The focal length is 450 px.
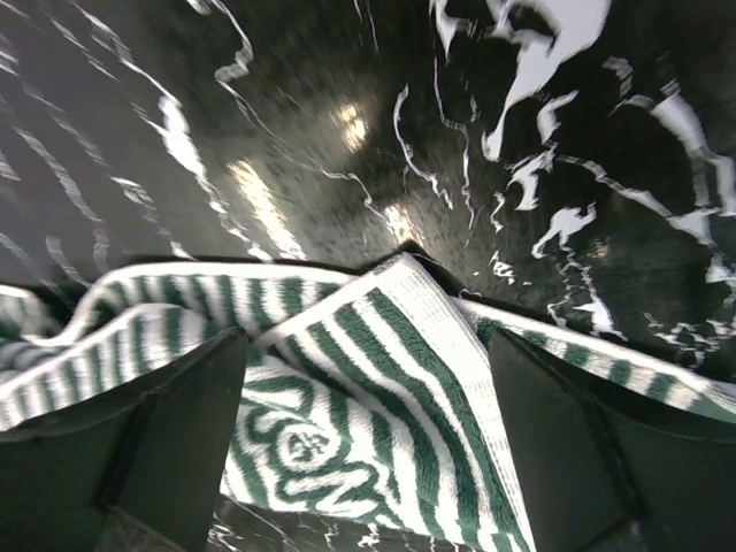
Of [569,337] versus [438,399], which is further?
[438,399]

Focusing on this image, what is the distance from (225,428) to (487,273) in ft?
0.324

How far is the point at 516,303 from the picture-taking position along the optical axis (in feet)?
0.534

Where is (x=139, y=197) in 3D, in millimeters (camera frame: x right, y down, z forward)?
(-96, -35, 185)

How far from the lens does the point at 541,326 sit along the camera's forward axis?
16.4 cm

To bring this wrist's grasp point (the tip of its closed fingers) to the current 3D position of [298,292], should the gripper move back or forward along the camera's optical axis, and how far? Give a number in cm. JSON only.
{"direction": "forward", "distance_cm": 3.9}

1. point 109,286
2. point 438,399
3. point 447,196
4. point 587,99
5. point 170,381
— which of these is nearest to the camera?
point 170,381

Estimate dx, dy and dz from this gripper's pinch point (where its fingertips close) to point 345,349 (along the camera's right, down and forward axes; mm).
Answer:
(-10, 9, 42)

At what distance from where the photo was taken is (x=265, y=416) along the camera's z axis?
0.210 metres

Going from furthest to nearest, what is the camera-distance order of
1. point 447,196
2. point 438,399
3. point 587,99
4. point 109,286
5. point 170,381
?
point 109,286 > point 438,399 > point 447,196 > point 587,99 > point 170,381

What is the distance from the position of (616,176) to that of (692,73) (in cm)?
3.0

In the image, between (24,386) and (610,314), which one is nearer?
(610,314)

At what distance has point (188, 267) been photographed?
198mm

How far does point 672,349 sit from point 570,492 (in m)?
0.094

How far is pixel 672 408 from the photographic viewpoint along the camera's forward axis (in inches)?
3.27

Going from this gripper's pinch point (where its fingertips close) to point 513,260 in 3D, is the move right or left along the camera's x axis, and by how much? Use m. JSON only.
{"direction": "right", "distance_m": 0.050}

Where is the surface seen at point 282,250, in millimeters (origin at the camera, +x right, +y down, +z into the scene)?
(-36, -12, 180)

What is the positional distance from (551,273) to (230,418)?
112mm

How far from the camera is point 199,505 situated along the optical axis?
0.354 ft

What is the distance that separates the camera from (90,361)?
0.691 ft

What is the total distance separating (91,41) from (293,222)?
0.090m

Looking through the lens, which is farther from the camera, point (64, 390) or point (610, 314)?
point (64, 390)

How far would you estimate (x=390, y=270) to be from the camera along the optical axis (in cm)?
16.6

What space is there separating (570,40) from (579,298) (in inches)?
3.21

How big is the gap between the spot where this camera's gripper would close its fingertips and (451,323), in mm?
38

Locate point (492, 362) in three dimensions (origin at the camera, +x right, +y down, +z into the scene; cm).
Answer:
(3.9, 2.7, 14.7)

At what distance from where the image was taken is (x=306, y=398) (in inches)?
7.34
